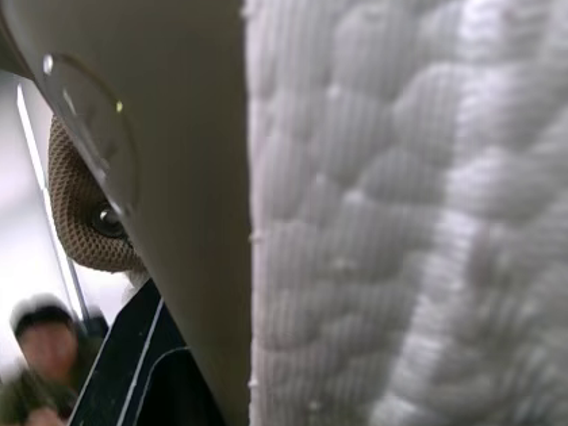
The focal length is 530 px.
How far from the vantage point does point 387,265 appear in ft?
0.201

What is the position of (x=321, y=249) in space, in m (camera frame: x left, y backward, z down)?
(-0.005, -0.063, 0.004)

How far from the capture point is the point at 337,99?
0.057 metres

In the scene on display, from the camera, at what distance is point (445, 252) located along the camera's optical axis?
0.057m

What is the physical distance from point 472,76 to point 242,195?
0.125ft

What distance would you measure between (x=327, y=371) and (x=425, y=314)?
0.67 inches

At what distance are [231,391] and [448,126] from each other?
0.046 m

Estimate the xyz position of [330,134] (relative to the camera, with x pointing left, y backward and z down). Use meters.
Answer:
(-0.005, -0.058, -0.009)

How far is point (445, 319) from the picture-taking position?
0.060 metres

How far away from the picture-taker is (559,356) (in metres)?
0.056

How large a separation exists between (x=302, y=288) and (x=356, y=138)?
21 millimetres

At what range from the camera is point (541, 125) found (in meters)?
0.049

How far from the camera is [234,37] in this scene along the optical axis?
0.228 ft

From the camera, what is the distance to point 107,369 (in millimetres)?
73

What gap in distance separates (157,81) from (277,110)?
0.086ft

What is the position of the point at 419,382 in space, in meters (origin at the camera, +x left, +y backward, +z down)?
(-0.017, -0.065, 0.021)

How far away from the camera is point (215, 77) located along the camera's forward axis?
2.88 inches
